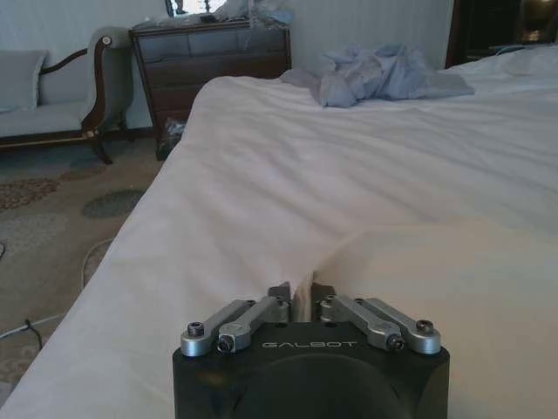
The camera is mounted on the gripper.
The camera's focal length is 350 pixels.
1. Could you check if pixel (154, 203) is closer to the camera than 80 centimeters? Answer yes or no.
yes
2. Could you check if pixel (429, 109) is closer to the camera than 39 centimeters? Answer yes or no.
no
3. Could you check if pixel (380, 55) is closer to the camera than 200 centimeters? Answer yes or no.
yes
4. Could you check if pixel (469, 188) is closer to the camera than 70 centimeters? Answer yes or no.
yes
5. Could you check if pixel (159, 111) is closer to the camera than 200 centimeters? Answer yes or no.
no
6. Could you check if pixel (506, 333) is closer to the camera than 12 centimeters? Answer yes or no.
no
